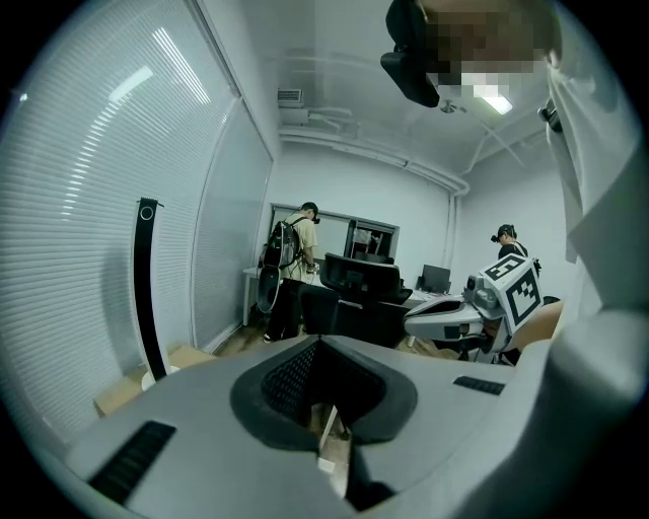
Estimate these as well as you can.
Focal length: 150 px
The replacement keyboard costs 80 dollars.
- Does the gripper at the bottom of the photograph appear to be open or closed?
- It is not clear from this view whether the gripper is open or closed.
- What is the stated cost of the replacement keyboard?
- 80 dollars.
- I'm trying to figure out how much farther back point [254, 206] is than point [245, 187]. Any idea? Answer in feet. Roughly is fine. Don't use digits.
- One foot
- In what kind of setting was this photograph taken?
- An indoor office or workroom.
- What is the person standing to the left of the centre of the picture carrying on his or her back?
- The person is carrying a backpack.
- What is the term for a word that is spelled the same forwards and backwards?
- Such a word is called a palindrome.
